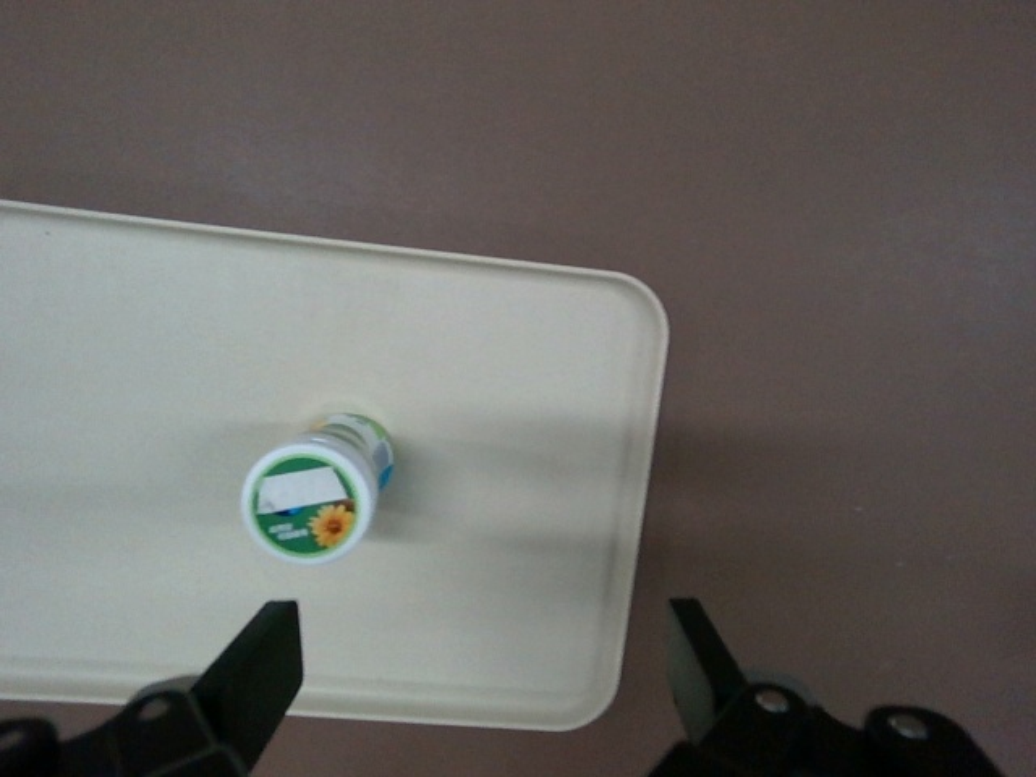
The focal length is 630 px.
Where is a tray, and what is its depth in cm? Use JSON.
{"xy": [170, 348], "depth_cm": 33.2}
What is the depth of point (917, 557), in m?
0.38
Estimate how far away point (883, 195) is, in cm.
34.7
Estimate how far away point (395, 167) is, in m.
0.33
